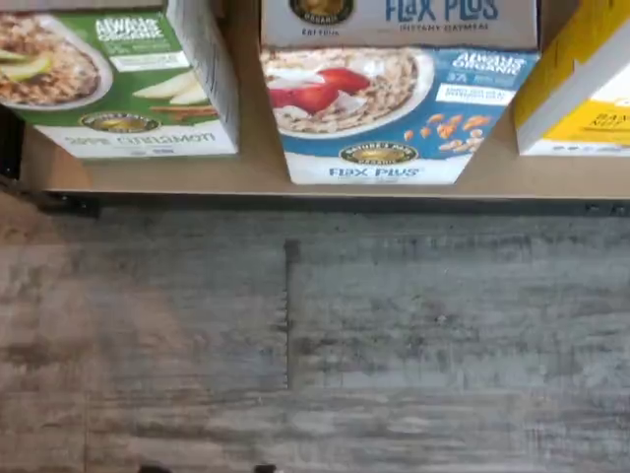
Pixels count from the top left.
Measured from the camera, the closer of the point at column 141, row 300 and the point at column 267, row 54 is the point at column 267, row 54.
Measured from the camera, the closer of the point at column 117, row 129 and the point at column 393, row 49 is the point at column 393, row 49.
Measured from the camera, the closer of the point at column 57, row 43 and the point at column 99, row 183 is the point at column 57, row 43.
